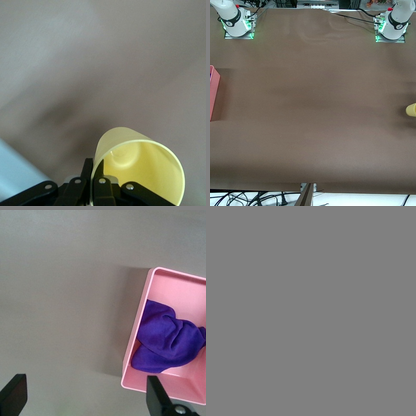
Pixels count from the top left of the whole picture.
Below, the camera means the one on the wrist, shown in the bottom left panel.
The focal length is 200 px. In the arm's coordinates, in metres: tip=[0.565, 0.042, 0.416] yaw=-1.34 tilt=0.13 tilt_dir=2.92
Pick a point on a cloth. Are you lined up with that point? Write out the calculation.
Cloth: pixel (166, 344)
Going straight down, the gripper lands at: (105, 292)
Error right in the image ≈ 0.172 m
Error up in the image ≈ -0.140 m
Image right, in the arm's axes = (cos(yaw), sin(yaw)) = (cos(-1.34), sin(-1.34)) = (0.229, -0.973)
Image up, in the arm's axes = (-sin(yaw), cos(yaw)) = (0.973, 0.229)
Move = error right × image right + error up × image up = 0.172 × (0.229, -0.973) + (-0.140) × (0.973, 0.229) = (-0.097, -0.199) m
Target = tip + move = (0.565, 0.042) + (-0.097, -0.199) = (0.468, -0.157) m
Length of the move = √((-0.097)² + (-0.199)²) = 0.221 m
Lined up (within 0.02 m)? 0.221 ≥ 0.02, so no
